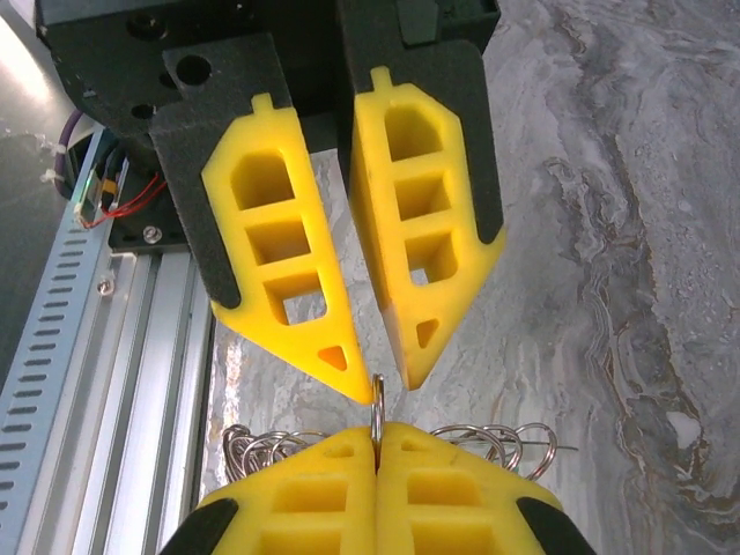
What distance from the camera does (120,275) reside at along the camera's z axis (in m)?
0.34

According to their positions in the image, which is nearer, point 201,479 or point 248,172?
point 248,172

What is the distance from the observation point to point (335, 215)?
1.177 feet

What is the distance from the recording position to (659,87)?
42.5 cm

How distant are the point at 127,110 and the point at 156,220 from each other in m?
0.28

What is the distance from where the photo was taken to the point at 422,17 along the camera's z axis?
85mm

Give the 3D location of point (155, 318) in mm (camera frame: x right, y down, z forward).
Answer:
(-153, 29, 319)

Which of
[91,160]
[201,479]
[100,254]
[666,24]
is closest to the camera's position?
[201,479]

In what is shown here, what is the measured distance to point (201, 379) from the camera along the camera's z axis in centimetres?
29.6

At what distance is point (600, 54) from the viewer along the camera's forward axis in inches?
17.80

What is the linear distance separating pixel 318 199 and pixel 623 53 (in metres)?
0.50

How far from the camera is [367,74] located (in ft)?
0.28

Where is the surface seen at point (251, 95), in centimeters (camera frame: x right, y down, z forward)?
(-2.2, -3.4, 8.4)

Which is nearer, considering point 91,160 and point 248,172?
point 248,172

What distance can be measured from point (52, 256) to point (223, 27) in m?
0.34

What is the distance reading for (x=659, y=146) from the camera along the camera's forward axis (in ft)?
1.27

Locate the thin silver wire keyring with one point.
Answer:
(377, 400)

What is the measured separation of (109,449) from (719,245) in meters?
0.45
